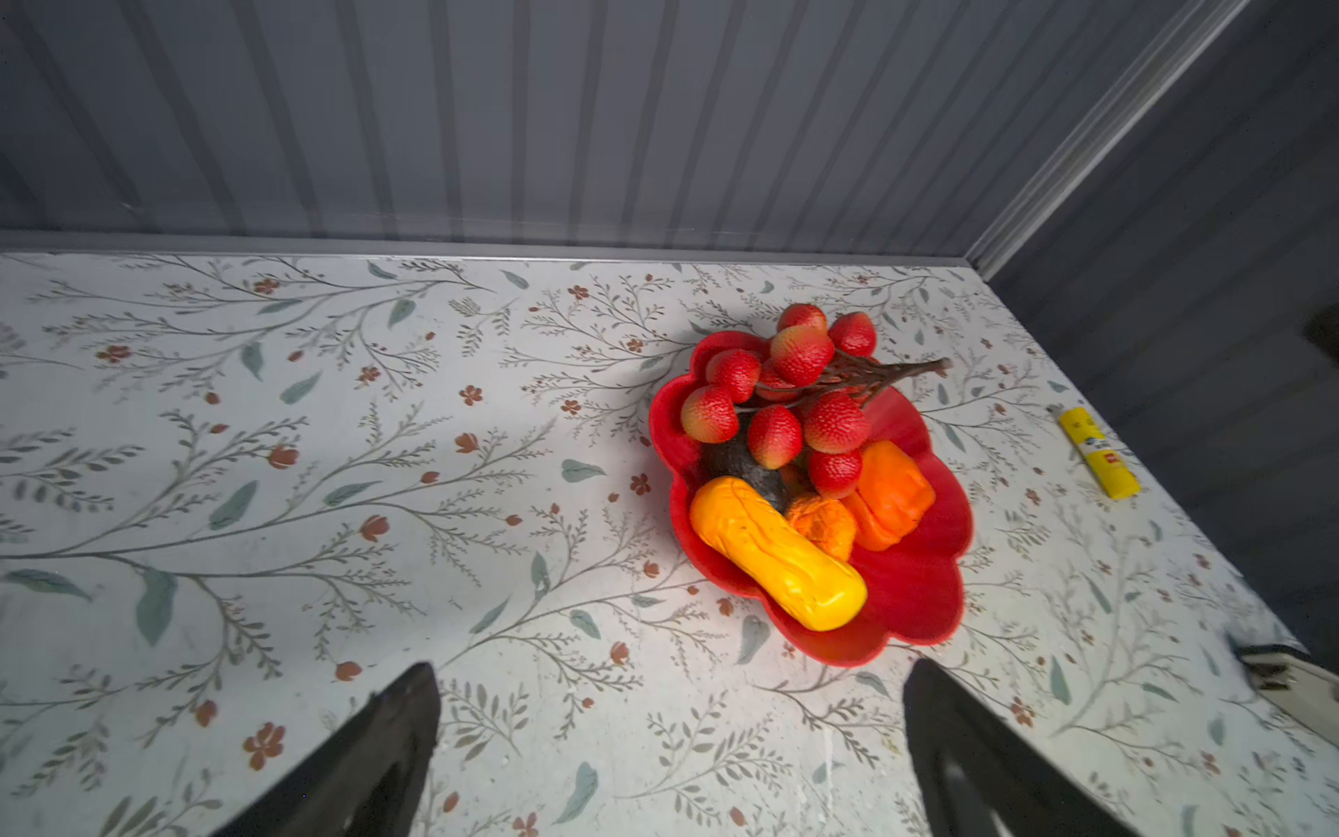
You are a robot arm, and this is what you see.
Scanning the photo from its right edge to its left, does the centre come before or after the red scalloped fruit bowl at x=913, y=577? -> After
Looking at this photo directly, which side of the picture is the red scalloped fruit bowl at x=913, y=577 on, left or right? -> Right
